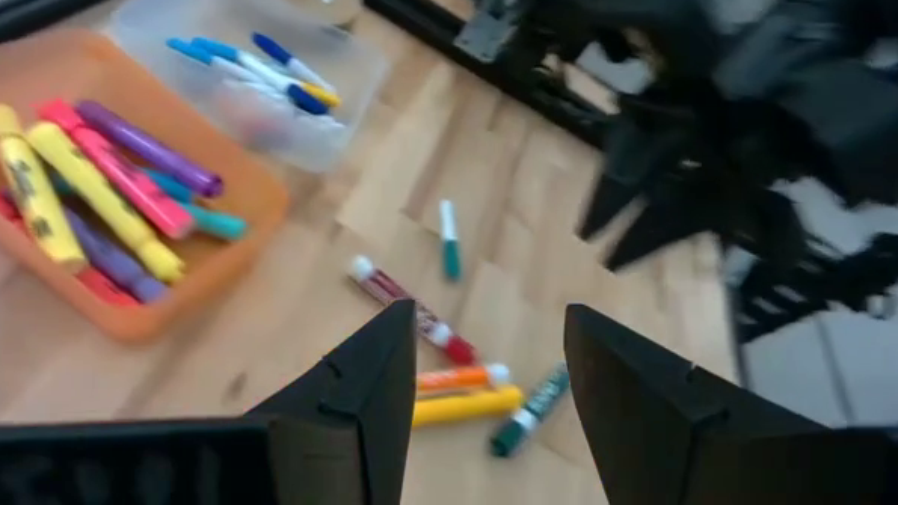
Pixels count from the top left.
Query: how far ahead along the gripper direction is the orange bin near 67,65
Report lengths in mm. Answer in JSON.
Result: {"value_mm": 259}
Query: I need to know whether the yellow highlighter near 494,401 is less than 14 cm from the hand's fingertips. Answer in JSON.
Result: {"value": false}
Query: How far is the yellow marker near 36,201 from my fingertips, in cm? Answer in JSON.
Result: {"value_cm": 29.9}
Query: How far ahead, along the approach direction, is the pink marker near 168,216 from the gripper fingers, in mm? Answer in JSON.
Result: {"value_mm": 196}
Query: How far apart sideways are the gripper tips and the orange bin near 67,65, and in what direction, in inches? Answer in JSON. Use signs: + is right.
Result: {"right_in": -11.0}
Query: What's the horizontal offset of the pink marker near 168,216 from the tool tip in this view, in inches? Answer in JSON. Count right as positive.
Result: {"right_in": -7.5}
